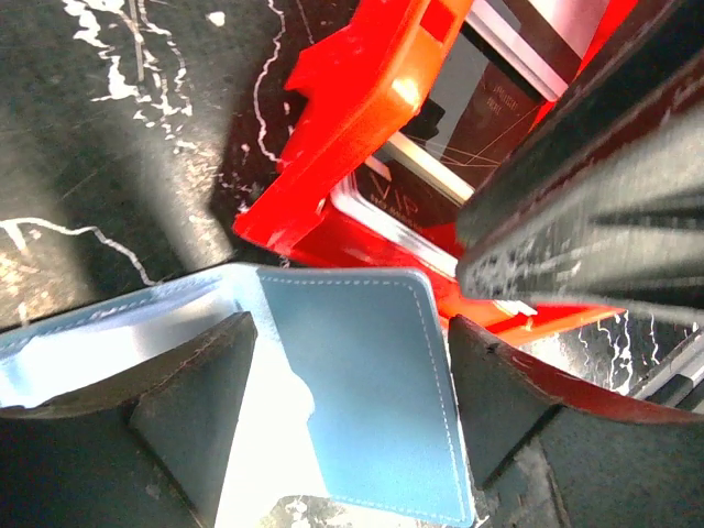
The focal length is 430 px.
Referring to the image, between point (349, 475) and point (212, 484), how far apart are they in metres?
0.071

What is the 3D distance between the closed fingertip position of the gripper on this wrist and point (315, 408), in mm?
36

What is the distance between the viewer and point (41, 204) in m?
0.124

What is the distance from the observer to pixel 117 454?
6.5 cm

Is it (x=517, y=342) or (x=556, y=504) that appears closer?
(x=556, y=504)

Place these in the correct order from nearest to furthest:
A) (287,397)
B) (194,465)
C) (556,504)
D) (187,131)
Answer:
(556,504), (194,465), (187,131), (287,397)

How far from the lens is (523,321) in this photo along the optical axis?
16.1 cm

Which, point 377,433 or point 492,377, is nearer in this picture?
point 492,377

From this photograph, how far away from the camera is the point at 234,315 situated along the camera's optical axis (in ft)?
0.467

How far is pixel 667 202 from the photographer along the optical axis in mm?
78

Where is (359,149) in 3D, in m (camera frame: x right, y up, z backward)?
(0.001, 0.026, -0.095)

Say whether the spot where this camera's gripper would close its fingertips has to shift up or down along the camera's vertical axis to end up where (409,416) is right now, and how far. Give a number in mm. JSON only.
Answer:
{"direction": "down", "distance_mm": 30}

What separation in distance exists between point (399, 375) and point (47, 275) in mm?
112

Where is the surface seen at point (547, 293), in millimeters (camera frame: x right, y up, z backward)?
(46, -6, -101)

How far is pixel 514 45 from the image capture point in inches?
6.64

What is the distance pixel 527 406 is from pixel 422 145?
4.41 inches

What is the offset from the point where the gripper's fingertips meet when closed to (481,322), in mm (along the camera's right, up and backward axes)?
(51, -2, -16)

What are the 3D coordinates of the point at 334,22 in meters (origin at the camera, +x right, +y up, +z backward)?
(-0.007, 0.087, -0.150)

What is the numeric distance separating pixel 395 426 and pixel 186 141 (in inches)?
4.60

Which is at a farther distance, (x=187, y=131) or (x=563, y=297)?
(x=187, y=131)

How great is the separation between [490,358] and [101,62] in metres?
0.135

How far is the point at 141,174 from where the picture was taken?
0.439 feet

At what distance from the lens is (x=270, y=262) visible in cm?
16.0

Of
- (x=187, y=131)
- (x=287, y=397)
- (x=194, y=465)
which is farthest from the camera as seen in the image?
(x=287, y=397)

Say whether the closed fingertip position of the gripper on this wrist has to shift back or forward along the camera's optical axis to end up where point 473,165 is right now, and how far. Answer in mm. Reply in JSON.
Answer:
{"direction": "forward", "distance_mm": 29}

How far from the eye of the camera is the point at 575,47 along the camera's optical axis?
0.593 ft

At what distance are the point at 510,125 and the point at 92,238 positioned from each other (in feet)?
0.540
